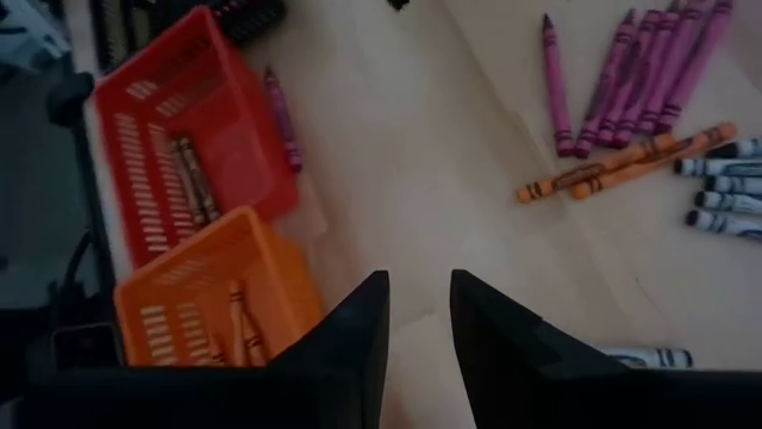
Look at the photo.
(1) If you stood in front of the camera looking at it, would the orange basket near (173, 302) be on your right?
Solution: yes
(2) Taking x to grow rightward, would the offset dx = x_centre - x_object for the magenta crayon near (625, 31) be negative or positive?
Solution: negative
